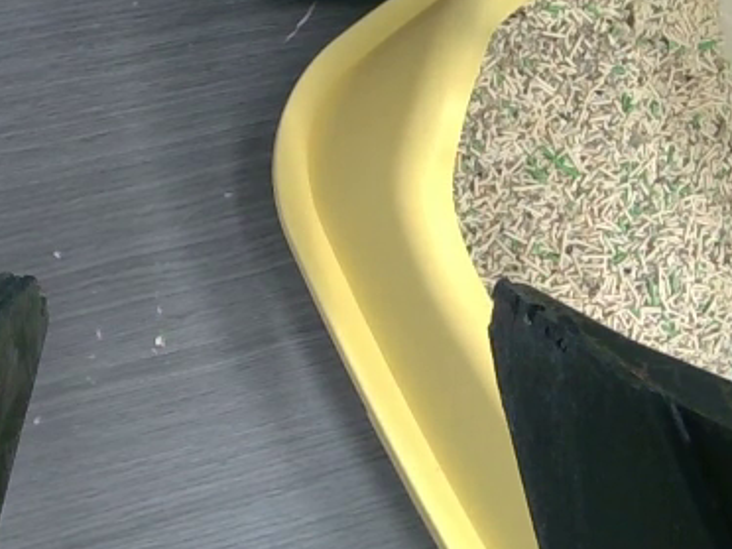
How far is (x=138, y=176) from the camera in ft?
1.126

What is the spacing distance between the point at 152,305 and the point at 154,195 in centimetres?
5.0

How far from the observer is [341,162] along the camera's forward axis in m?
0.254

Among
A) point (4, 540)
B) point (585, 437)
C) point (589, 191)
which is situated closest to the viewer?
point (585, 437)

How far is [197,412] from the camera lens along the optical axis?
1.131 ft

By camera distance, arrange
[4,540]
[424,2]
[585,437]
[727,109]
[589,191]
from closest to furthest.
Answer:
[585,437] → [424,2] → [4,540] → [589,191] → [727,109]

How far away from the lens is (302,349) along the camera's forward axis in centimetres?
35.7

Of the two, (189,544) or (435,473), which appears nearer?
(435,473)

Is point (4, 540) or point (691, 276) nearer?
point (4, 540)

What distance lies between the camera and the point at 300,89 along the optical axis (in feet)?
0.905

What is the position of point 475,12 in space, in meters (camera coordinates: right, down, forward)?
(0.032, -0.078, 0.227)

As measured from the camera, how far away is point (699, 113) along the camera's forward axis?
396 mm

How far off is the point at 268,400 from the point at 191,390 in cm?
3.5

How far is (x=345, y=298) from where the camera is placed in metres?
0.278

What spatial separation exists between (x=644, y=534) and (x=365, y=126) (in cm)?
16.8

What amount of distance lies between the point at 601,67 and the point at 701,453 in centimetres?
31.9

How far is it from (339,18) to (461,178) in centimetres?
9.8

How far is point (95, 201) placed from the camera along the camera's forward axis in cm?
33.8

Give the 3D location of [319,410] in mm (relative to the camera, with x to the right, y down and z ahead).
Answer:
(-22, 61, 358)

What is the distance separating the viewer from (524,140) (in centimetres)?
36.6

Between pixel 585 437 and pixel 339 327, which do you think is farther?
pixel 339 327

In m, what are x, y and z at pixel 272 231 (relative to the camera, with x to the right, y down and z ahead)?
(-0.044, -0.020, 0.357)

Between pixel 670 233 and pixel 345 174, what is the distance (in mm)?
206
